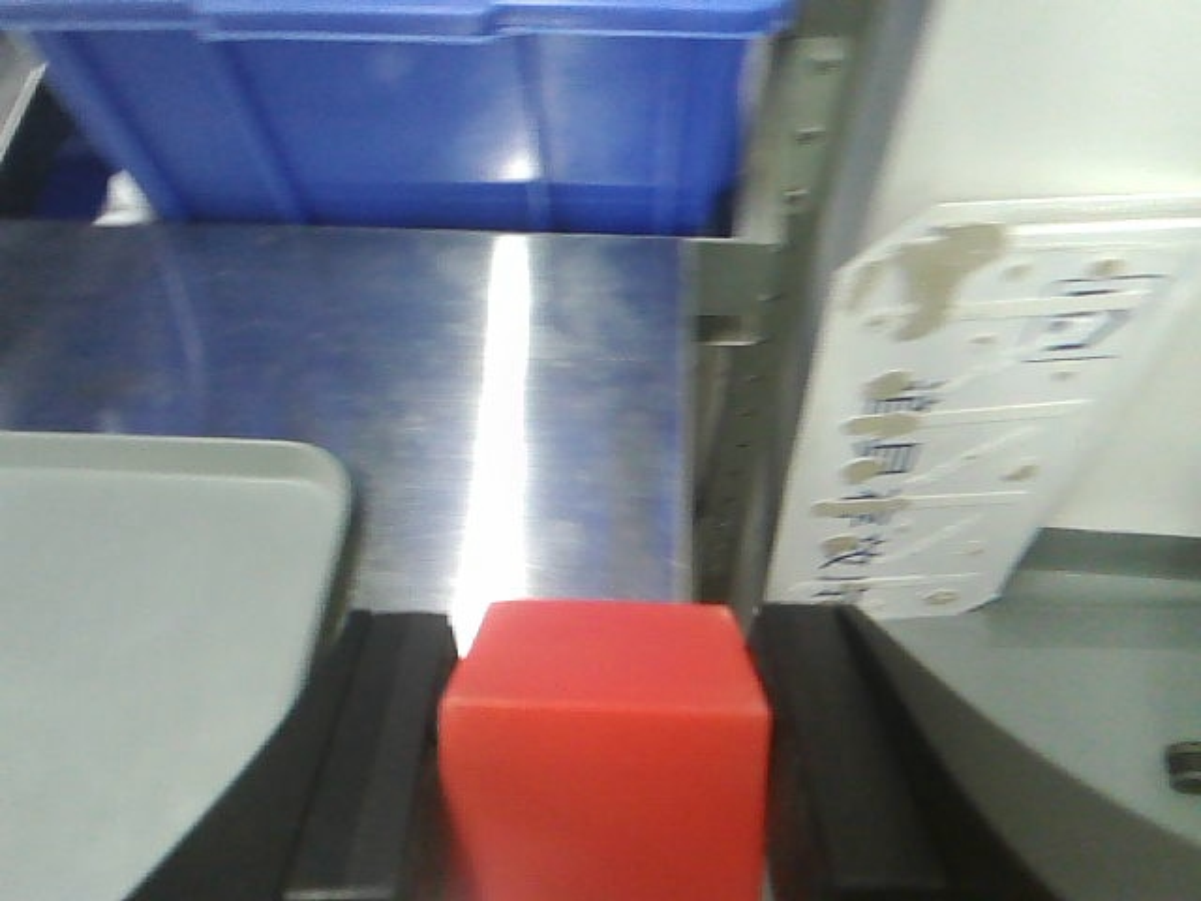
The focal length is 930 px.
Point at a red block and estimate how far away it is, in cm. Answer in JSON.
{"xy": [607, 723], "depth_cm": 9.1}
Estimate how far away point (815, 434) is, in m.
0.904
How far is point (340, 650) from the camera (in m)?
0.101
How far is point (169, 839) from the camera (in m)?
0.311
